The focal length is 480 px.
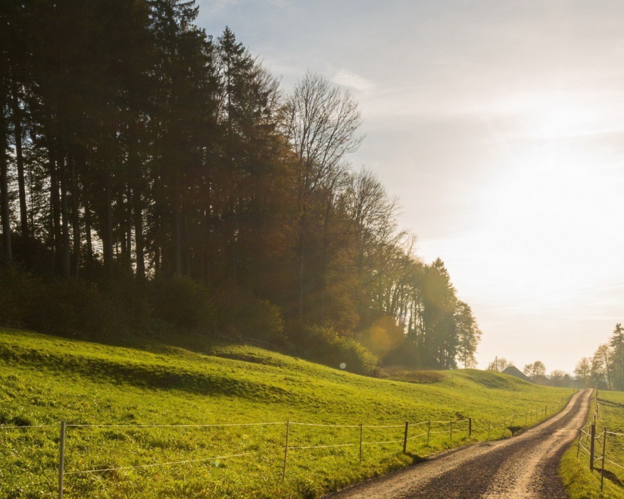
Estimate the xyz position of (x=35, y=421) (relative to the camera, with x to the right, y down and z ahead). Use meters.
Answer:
(-7.88, 4.93, 13.86)

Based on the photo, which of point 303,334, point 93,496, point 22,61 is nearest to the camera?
point 93,496

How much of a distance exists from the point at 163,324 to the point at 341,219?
28959 millimetres

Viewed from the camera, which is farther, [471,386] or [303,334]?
[471,386]

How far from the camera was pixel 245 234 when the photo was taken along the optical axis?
48776 mm

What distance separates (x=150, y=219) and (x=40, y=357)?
24658mm

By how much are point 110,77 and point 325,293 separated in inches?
1239

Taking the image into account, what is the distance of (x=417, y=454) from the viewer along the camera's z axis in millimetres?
19582

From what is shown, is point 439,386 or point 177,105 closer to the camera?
point 177,105

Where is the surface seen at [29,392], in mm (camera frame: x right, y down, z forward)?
(-9632, 4897, 16605)

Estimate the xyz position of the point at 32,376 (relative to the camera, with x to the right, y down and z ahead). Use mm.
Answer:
(-10840, 4944, 18873)

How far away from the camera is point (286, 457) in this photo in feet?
45.3

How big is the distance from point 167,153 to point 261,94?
45.2 feet

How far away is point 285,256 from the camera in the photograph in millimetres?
54253

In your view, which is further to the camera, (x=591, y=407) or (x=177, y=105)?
(x=591, y=407)

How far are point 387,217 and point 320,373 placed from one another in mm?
31467

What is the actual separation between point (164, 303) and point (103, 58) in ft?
61.3

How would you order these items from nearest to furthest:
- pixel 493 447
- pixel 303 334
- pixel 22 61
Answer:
pixel 493 447 → pixel 22 61 → pixel 303 334

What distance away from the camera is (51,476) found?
10129mm

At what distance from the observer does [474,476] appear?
51.9ft

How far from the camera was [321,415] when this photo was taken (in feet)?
83.2

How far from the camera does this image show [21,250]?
123 feet

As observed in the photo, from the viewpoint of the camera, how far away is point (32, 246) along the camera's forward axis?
39.2 metres
